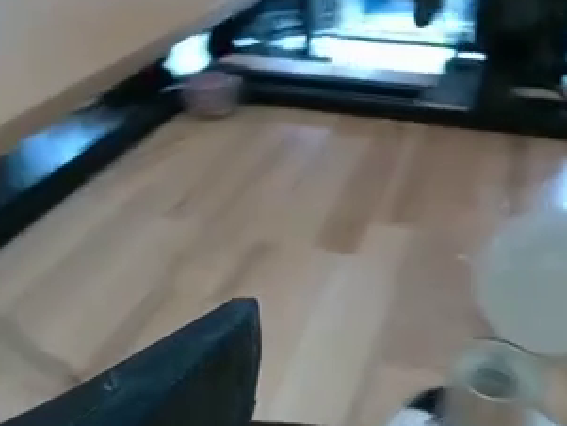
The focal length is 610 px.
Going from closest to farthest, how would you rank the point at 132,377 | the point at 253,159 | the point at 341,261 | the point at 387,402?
1. the point at 132,377
2. the point at 387,402
3. the point at 341,261
4. the point at 253,159

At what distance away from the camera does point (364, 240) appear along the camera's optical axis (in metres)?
0.530

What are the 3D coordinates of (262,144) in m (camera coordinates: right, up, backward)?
(-0.021, 0.078, -0.704)

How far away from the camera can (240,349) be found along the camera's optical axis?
96mm

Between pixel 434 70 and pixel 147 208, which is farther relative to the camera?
pixel 434 70

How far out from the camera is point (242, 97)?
80.2cm

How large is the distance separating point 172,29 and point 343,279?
19.03 inches

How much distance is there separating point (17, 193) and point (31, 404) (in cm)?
23.3

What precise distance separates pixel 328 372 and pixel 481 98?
0.459 metres

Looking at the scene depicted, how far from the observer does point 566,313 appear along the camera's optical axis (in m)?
0.401

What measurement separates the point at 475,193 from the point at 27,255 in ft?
1.349

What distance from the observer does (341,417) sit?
0.370m

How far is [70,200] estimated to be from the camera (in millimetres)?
598

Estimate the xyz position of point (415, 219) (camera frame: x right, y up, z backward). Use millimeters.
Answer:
(124, -6, -559)

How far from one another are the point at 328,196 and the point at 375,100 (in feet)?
0.703

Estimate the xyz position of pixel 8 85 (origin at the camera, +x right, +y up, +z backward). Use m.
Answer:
(-0.268, 0.125, -0.638)

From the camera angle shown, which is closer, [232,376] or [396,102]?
[232,376]

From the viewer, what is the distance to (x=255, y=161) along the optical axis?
2.198ft

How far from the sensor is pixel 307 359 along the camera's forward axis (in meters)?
0.413

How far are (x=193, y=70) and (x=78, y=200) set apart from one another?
30.9 cm

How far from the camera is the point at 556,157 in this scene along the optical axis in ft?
2.180

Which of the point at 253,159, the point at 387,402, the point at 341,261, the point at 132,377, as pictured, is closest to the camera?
the point at 132,377

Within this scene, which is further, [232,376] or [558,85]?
[558,85]
